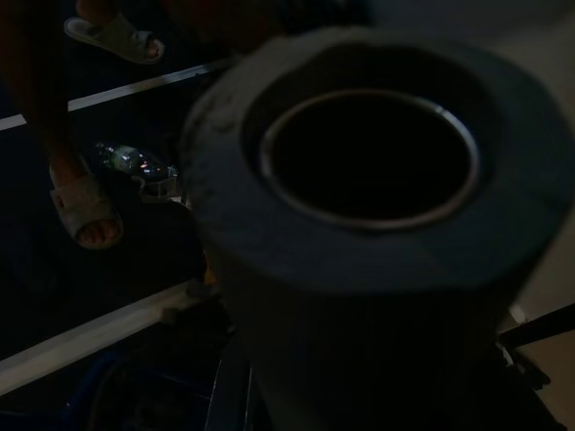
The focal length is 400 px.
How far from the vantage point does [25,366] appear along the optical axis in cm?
68.4

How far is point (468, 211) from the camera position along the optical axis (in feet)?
0.14

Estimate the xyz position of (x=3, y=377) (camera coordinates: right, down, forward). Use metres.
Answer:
(-0.485, 0.277, 0.675)

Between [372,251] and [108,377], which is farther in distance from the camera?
[108,377]

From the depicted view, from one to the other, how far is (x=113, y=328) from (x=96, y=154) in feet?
1.29

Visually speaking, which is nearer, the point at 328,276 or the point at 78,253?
the point at 328,276

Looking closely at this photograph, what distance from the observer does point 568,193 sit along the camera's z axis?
0.04 m

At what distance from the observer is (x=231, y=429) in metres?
0.07

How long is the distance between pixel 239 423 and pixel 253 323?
2.8cm

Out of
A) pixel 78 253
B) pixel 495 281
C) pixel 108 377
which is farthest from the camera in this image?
pixel 78 253

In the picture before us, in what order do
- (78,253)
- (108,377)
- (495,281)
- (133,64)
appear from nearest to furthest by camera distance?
(495,281), (108,377), (78,253), (133,64)

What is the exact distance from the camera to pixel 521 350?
67.7 cm

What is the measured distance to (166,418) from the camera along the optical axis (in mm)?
622

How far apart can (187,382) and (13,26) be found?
0.59 metres

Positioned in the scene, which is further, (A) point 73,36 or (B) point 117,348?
(A) point 73,36

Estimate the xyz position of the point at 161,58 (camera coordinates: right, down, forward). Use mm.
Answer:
(-327, -411, 1024)

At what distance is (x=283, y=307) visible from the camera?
0.142 ft

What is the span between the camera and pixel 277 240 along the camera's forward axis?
0.138ft

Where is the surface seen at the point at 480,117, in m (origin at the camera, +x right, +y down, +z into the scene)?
(0.025, -0.012, 0.050)

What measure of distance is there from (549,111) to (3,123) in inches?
44.62

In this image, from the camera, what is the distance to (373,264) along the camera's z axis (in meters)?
0.04

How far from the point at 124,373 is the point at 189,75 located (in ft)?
2.34

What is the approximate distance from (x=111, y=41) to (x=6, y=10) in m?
0.47
